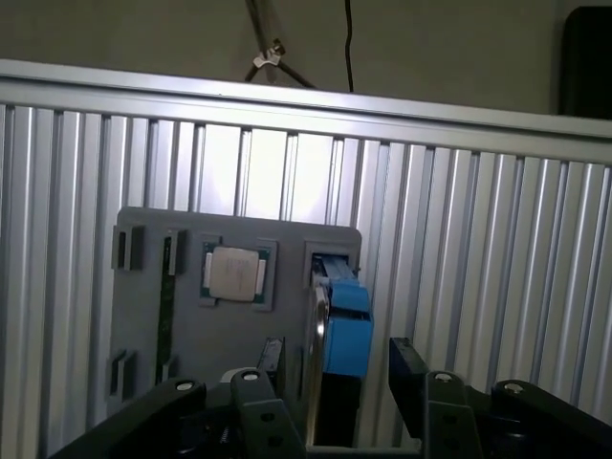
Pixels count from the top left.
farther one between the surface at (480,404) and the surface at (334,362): surface at (334,362)
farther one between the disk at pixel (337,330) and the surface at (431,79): surface at (431,79)
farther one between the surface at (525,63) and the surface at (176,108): surface at (525,63)
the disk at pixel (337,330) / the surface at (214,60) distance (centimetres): 110.4
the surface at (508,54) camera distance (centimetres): 112.4
